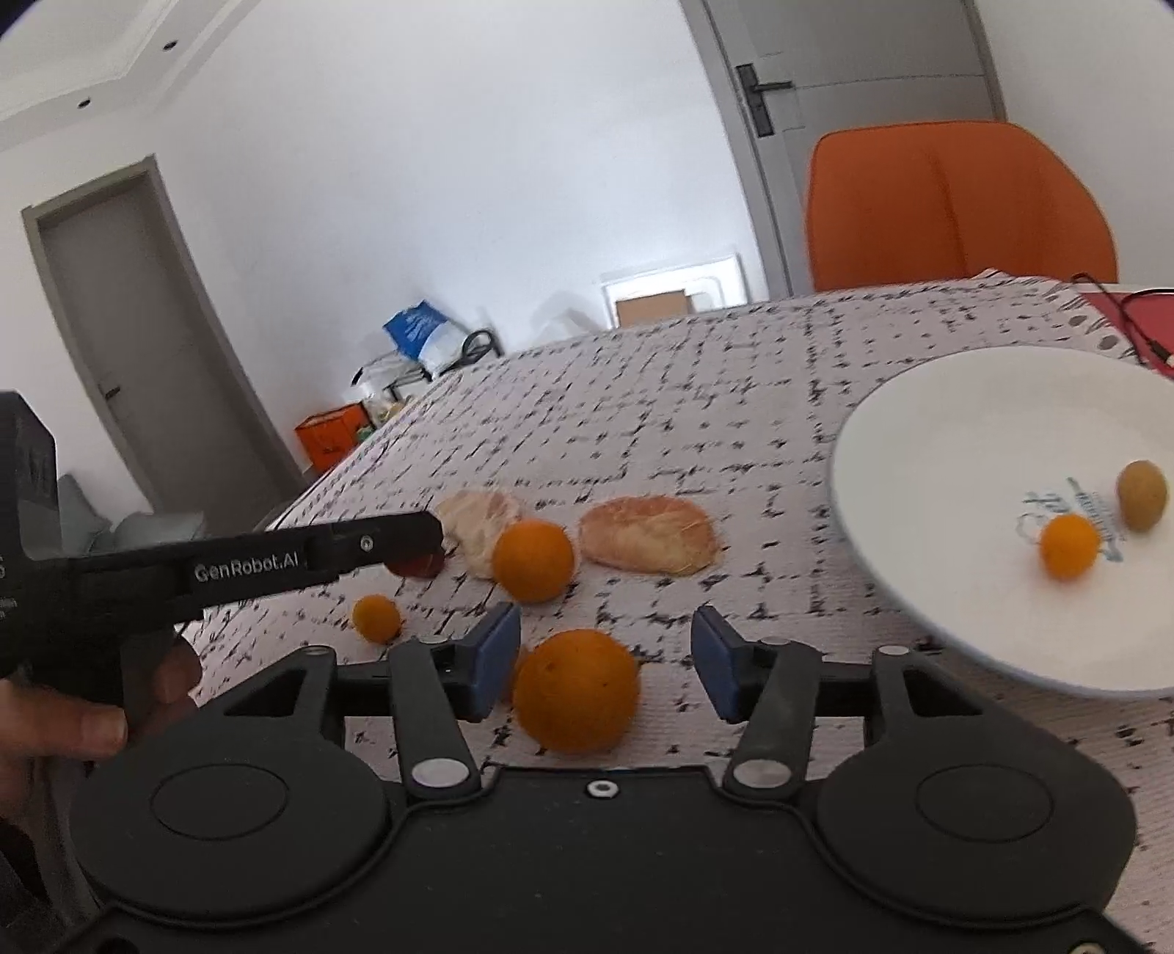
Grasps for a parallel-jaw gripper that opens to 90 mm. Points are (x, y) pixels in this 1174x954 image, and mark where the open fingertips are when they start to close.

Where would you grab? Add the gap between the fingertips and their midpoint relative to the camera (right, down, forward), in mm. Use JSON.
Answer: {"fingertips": [[341, 641], [427, 607]], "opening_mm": 54, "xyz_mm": [-111, 71, 255]}

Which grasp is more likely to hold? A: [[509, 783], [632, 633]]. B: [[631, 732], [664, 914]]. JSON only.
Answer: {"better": "A", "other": "finger_hits_object"}

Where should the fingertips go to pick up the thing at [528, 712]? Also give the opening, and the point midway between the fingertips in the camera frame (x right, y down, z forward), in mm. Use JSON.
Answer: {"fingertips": [[475, 768], [707, 654]], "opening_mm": 89, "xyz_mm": [-4, 77, 171]}

